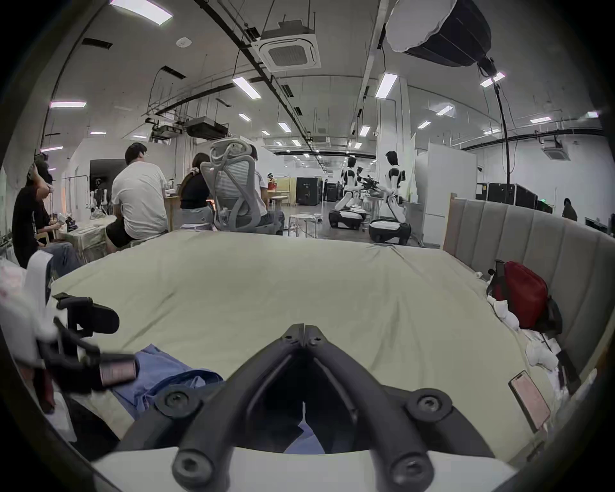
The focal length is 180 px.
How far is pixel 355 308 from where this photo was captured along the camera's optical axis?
454mm

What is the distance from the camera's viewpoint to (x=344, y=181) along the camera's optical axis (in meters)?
3.599

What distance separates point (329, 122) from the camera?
690.4 centimetres

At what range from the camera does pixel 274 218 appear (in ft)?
5.232

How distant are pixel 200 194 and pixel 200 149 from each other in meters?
6.673

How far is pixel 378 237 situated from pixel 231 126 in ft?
24.377

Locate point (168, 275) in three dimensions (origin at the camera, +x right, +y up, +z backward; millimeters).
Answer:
(-518, -108, -544)

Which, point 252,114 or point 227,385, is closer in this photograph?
point 227,385

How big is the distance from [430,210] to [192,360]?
3.309 meters

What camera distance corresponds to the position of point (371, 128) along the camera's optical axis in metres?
5.984

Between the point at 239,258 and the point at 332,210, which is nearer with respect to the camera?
the point at 239,258

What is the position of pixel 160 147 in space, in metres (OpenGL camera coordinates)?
(-5.833, 3.911, -4.976)

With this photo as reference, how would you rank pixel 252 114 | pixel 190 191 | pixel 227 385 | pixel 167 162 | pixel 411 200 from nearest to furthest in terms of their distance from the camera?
pixel 227 385 < pixel 190 191 < pixel 411 200 < pixel 167 162 < pixel 252 114

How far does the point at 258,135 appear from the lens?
704.1 centimetres

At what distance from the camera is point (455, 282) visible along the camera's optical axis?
0.563m

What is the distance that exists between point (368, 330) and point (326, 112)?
854.9 centimetres

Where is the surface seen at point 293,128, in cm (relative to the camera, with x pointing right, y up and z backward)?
(-61.2, 513.5, -691.7)

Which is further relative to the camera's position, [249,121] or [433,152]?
[249,121]

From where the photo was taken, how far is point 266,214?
157.9 centimetres

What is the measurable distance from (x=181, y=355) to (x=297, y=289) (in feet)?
1.197

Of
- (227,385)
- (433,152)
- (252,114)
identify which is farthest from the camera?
(252,114)

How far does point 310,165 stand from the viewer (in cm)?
724.4

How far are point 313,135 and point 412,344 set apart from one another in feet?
28.579
